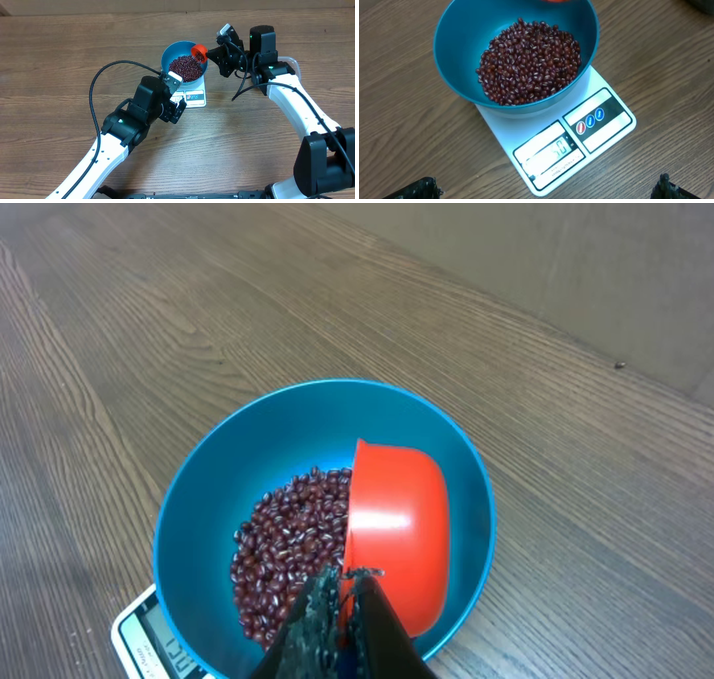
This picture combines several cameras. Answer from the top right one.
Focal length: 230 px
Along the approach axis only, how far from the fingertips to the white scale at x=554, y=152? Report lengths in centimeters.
14.5cm
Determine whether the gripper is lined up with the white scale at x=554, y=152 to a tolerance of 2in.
no
